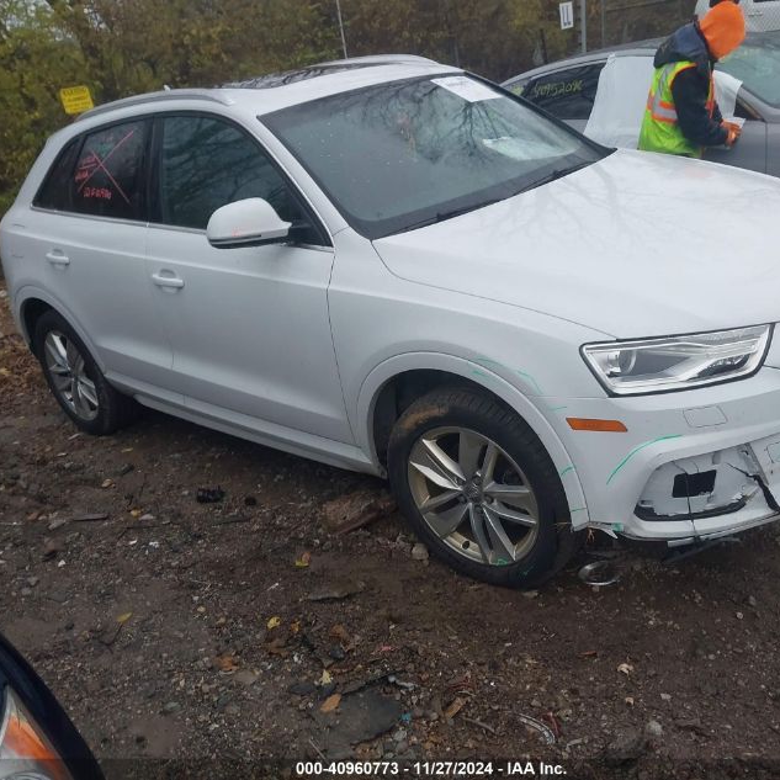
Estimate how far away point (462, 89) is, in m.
4.31
